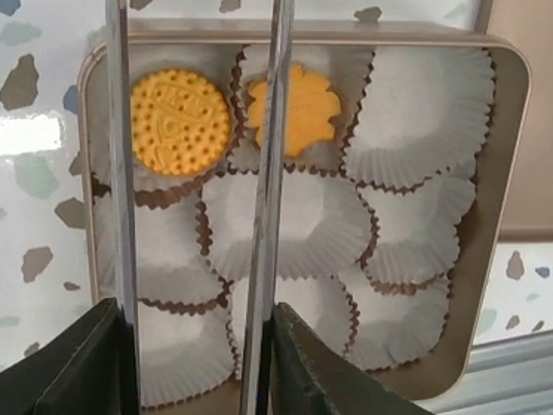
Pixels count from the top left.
**Has the spot at pixel (177,113) got more than 520 mm of space between it and the camera? Write 1 for yes and 0 for no.**
0

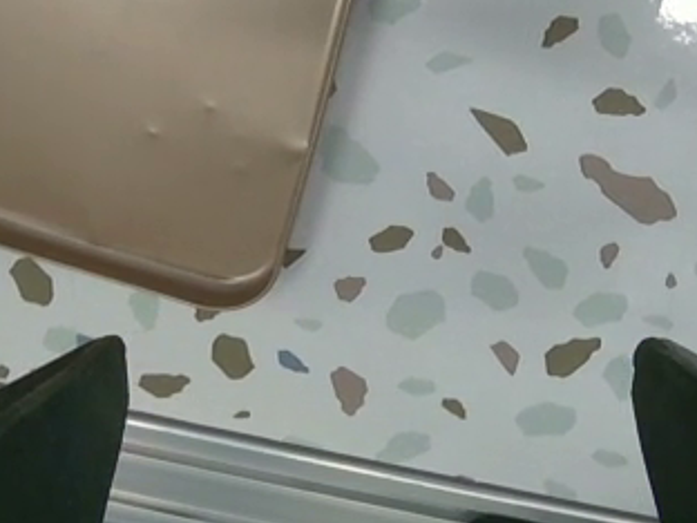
**Has the spot at pixel (438,188) got more than 130 mm of space between it and the camera? Write 1 for yes and 0 for no.**
1

